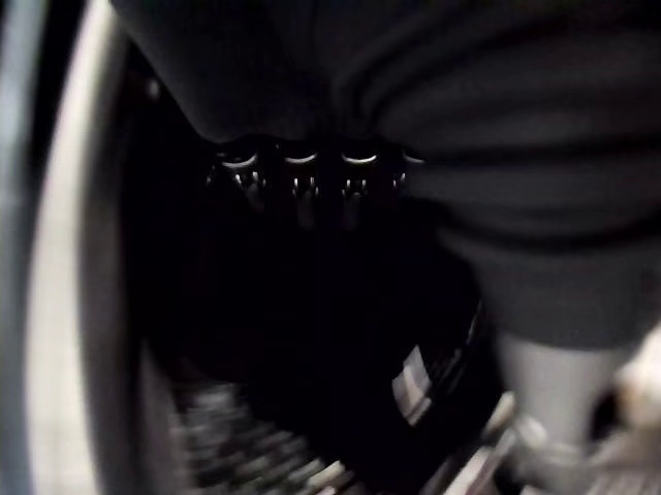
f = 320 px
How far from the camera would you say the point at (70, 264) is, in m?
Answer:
About 0.064 metres from the camera.
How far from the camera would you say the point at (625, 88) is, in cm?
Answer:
Depth: 3.6 centimetres.
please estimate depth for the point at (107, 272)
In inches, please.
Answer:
Its depth is about 2.7 inches.
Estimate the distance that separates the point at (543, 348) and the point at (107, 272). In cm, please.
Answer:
They're about 9.1 centimetres apart.
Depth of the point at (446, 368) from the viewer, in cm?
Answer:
It's roughly 10.3 centimetres from the lens.
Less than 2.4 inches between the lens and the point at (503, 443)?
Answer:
no
